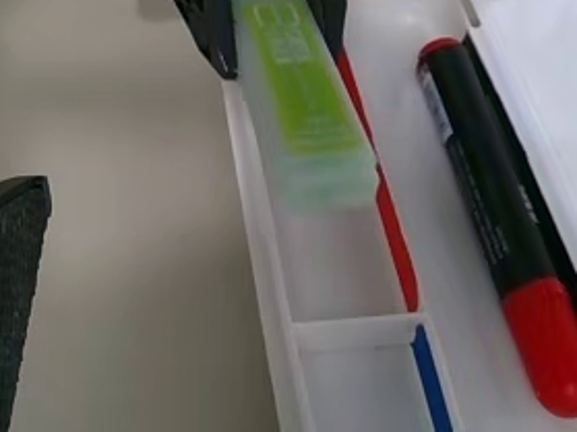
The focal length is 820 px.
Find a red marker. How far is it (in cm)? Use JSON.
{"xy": [507, 224], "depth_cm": 23.8}
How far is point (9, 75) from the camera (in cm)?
26.8
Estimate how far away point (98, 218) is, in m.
0.237
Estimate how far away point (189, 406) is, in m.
0.204
